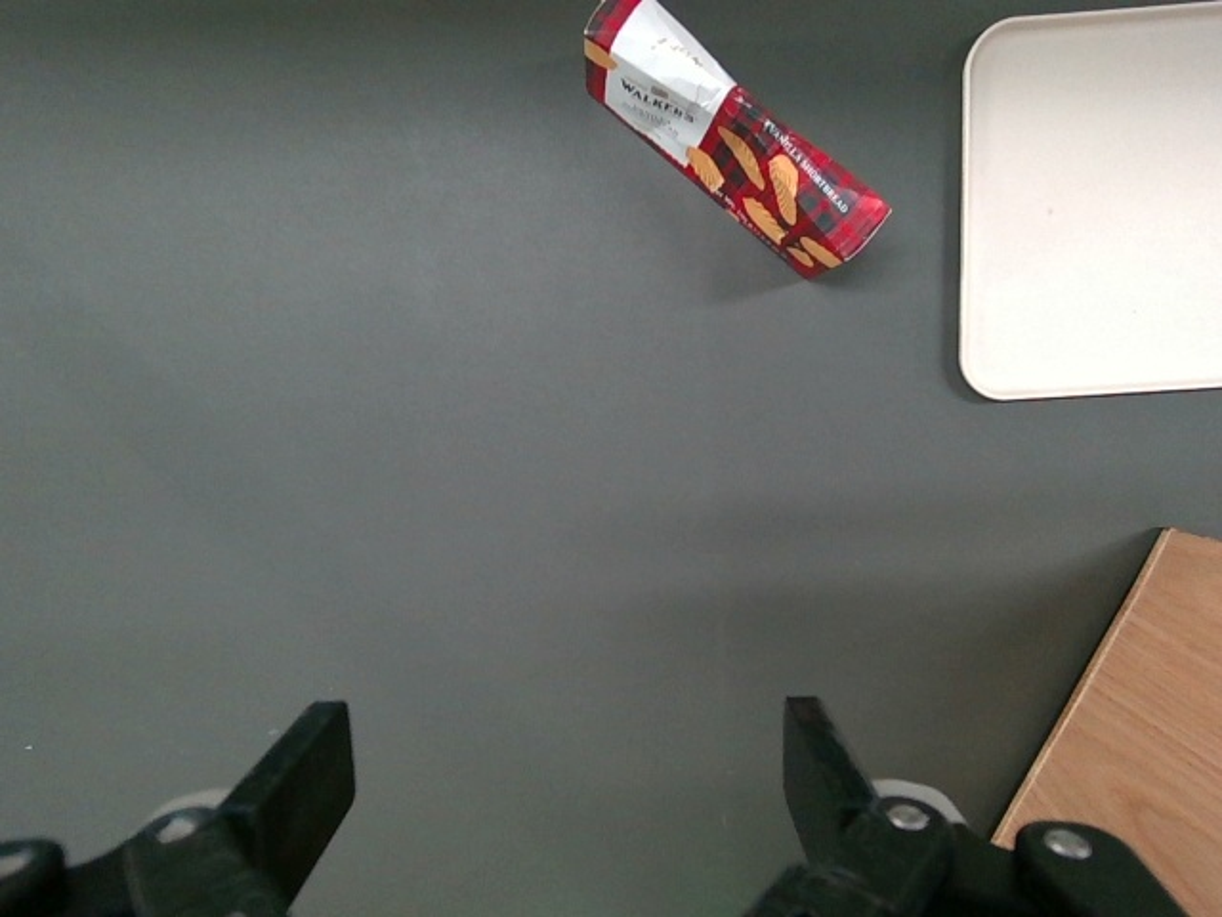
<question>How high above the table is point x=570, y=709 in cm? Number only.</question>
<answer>0.0</answer>
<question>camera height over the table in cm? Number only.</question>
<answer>56.9</answer>
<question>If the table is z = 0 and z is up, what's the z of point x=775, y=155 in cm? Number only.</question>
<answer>10.3</answer>
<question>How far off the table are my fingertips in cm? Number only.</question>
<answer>41.7</answer>
